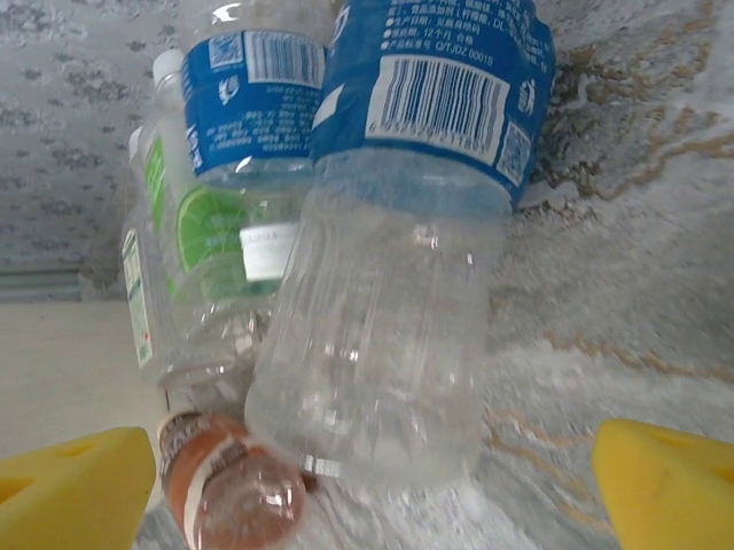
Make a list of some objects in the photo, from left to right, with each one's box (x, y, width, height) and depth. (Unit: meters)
1. clear plastic bottle: [120, 128, 137, 274], 0.227 m
2. clear plastic bottle: [141, 49, 123, 294], 0.195 m
3. orange plastic bottle: [158, 412, 148, 138], 0.203 m
4. clear plastic bottle: [180, 0, 154, 320], 0.155 m

